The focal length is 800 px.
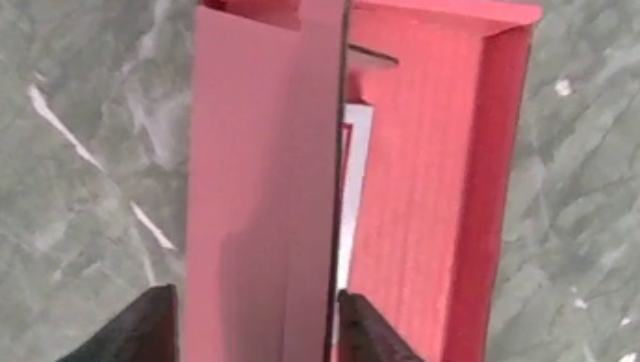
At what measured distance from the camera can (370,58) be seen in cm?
21.9

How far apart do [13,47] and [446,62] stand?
0.116 m

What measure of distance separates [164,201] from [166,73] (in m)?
0.036

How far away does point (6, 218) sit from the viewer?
0.708ft

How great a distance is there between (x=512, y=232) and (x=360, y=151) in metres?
0.055

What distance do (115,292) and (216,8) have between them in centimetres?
8.9

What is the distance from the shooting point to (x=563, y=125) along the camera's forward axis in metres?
0.237

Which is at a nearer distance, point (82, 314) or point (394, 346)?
point (394, 346)

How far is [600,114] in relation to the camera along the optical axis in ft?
0.783

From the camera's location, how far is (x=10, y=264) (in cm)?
21.9

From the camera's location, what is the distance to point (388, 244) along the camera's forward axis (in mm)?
235

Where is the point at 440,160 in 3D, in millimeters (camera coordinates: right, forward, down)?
(34, 232, -6)

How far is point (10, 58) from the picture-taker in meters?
0.206

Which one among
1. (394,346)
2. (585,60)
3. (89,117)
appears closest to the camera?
(394,346)

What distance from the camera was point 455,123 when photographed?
0.230 meters

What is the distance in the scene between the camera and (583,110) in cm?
23.7

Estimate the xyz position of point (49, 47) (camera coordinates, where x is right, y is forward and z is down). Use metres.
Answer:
(-0.071, 0.207, -0.035)

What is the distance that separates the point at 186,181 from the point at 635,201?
13.6 centimetres

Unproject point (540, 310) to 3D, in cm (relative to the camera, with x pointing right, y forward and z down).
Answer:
(6.9, 25.2, 4.1)

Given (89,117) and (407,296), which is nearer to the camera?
(89,117)

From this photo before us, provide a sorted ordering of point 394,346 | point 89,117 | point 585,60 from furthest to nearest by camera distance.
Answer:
1. point 585,60
2. point 89,117
3. point 394,346
